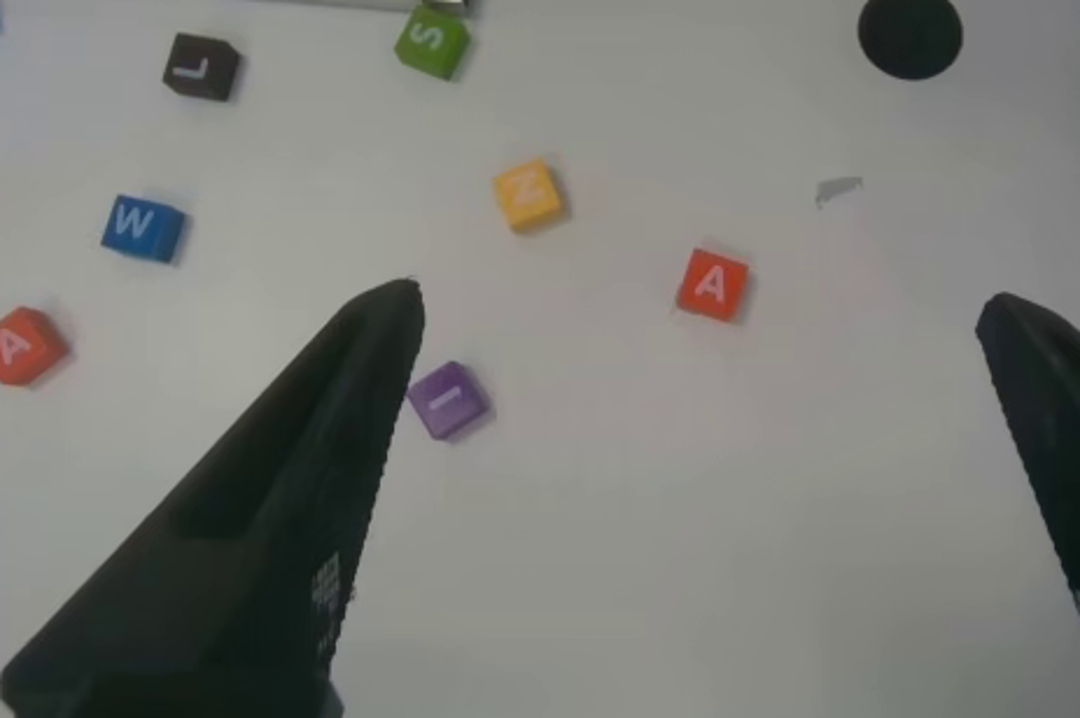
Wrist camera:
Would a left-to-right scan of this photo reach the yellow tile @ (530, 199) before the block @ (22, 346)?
No.
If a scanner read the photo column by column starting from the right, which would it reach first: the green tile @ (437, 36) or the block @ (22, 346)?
The green tile.
